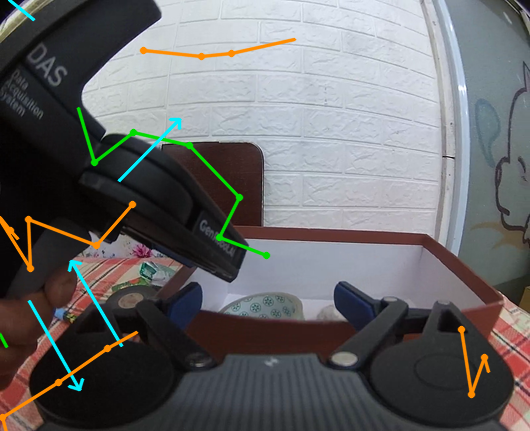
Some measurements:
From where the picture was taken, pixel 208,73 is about 440 mm away.
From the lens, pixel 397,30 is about 438 mm away.
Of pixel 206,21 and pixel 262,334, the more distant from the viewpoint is pixel 206,21.
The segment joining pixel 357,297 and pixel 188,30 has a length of 606 mm.
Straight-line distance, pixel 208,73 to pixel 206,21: 149 mm.
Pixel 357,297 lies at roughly 102 mm from the camera.
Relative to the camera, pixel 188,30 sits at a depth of 409 mm.
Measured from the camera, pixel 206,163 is 465 mm away.
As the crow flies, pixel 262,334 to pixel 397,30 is 735 mm.
